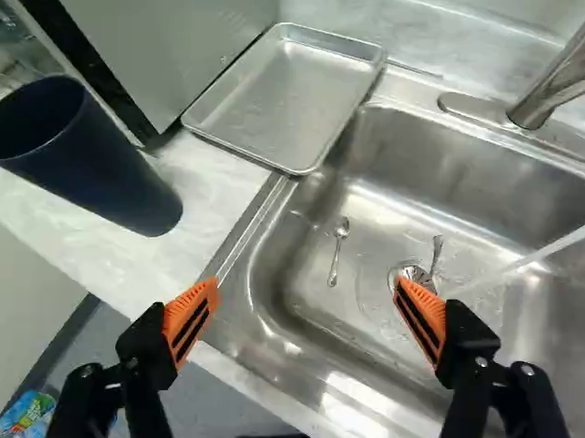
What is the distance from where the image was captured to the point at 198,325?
0.150 metres

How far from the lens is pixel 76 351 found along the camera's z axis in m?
0.987

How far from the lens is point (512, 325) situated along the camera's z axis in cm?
38.5

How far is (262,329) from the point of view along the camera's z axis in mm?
246

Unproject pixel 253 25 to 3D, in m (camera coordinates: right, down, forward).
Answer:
(-0.068, -0.342, 0.407)

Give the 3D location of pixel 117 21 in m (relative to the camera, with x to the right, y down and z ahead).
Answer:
(-0.179, -0.204, 0.237)

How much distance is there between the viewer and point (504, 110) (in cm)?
34.1

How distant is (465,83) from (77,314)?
61.50 inches

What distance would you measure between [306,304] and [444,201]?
36.3 cm

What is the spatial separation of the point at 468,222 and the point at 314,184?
1.166ft

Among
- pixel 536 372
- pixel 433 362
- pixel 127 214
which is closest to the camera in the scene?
pixel 536 372

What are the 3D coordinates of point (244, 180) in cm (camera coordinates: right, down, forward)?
(-6.9, -5.6, 33.0)

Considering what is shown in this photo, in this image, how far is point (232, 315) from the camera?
9.98 inches

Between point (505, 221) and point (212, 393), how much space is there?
3.682 ft

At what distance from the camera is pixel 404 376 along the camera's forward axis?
368 mm

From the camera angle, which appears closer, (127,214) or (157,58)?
(127,214)

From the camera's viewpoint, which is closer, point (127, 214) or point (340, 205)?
point (127, 214)

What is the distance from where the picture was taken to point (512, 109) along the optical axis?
0.324 m

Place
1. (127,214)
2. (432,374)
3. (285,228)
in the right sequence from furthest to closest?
1. (432,374)
2. (285,228)
3. (127,214)

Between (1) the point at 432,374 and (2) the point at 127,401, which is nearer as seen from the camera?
(2) the point at 127,401

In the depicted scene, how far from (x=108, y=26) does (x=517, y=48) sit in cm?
55.5

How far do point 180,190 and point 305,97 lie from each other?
0.844 feet

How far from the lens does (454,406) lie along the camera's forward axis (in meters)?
0.077
